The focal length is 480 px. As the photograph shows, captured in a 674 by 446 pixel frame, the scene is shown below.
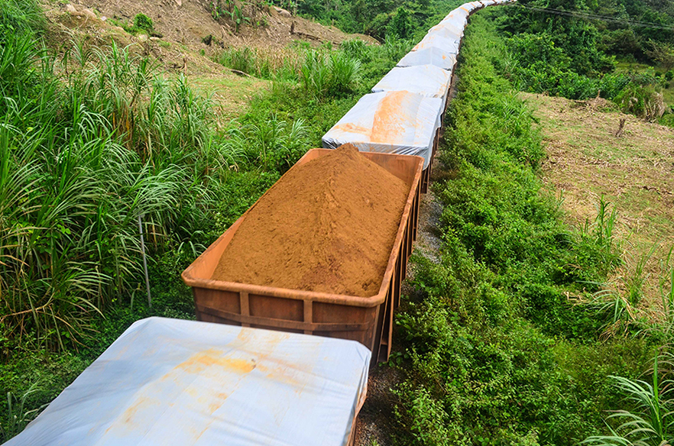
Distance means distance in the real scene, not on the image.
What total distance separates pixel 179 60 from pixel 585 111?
487 inches

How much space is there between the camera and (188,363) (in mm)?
2321

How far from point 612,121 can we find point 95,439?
1574 centimetres

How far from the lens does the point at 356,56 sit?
17.7m

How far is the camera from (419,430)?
320 centimetres

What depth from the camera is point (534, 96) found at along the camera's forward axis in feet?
56.9

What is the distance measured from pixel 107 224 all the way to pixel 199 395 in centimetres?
283

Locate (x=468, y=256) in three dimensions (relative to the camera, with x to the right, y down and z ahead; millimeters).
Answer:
(1495, 386, 5426)

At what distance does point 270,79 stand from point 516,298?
10.8 m

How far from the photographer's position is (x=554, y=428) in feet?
11.3

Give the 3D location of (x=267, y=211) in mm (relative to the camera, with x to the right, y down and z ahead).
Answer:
(-635, -108, 4454)

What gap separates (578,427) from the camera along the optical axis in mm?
3476

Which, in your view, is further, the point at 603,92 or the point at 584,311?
the point at 603,92

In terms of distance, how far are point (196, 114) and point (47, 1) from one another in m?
9.25

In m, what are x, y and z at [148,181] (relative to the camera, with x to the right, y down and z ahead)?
(-1.89, -0.42, 4.89)

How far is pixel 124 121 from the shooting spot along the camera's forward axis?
5.26 meters

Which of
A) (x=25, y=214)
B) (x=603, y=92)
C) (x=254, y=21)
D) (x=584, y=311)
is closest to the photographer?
(x=25, y=214)

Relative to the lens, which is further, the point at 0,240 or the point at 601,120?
the point at 601,120

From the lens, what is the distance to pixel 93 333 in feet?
13.8

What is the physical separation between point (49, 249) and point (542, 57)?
24830 millimetres

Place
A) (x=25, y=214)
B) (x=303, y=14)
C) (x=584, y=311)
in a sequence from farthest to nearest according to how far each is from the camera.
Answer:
(x=303, y=14)
(x=584, y=311)
(x=25, y=214)

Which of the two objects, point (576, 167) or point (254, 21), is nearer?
point (576, 167)

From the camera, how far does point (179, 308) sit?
4.65 meters
